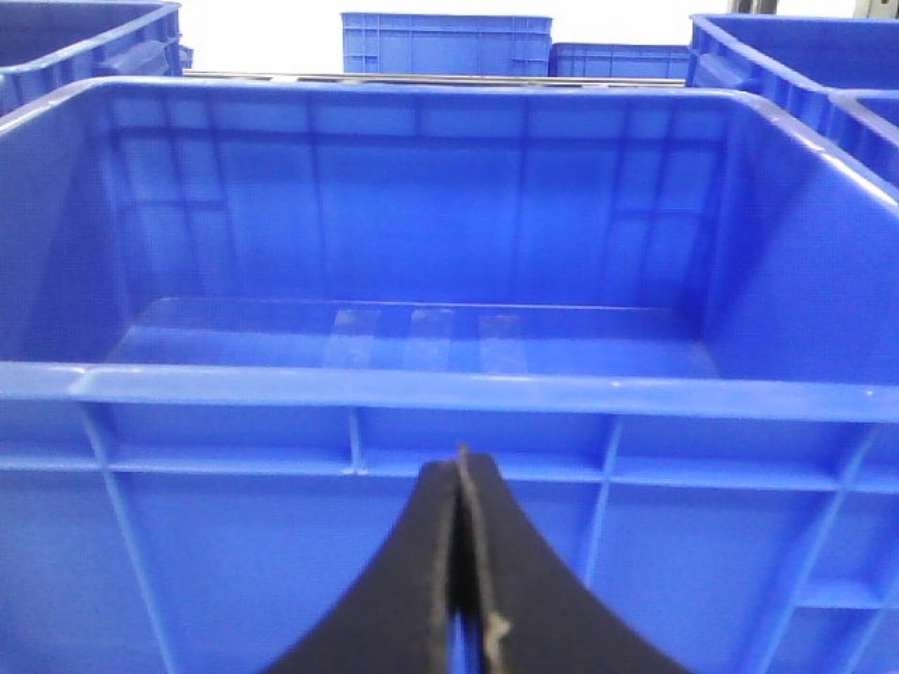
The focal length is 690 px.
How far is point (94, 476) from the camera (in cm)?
19.1
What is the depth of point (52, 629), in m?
0.232
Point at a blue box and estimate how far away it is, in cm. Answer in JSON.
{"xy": [572, 59], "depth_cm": 149.9}
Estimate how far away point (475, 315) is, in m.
0.506
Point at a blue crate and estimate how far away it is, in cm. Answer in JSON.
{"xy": [382, 42], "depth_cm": 141.6}
